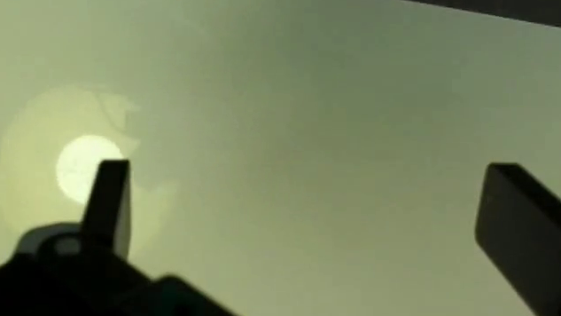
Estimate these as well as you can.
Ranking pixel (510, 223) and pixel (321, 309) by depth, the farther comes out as pixel (321, 309).
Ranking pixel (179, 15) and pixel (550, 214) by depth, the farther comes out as pixel (179, 15).
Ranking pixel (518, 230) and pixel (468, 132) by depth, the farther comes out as pixel (468, 132).
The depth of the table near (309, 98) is 52.4 cm.
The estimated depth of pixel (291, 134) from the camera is 52.5 cm.
